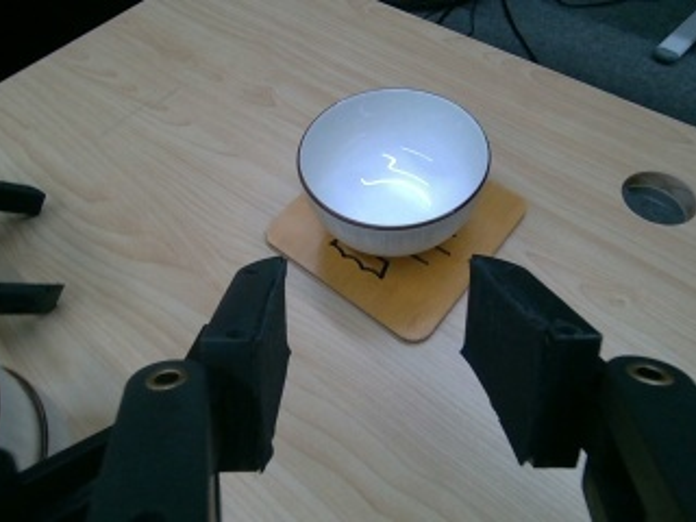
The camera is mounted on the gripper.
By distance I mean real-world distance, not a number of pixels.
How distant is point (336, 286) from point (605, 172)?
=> about 224mm
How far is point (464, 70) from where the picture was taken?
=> about 431mm
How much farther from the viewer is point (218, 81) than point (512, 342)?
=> about 360mm
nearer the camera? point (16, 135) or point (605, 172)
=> point (605, 172)
